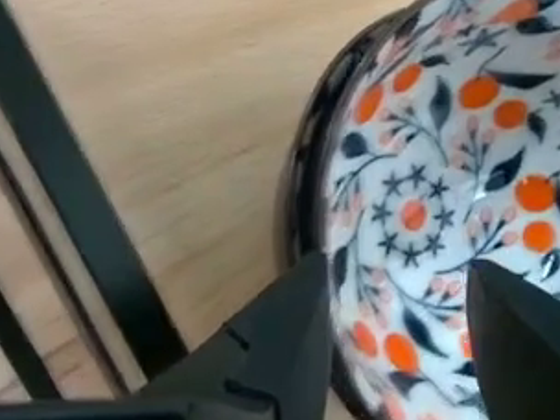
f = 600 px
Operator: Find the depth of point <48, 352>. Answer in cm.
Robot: Somewhere near 30.5 cm.
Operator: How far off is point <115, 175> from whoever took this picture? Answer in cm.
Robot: Around 17.0 cm.
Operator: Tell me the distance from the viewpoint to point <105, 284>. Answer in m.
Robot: It's 0.147 m away.
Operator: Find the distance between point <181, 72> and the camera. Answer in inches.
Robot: Around 7.1 in.
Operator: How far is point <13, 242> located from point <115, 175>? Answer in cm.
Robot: Straight line: 16.0 cm.
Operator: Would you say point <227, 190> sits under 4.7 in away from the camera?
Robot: No
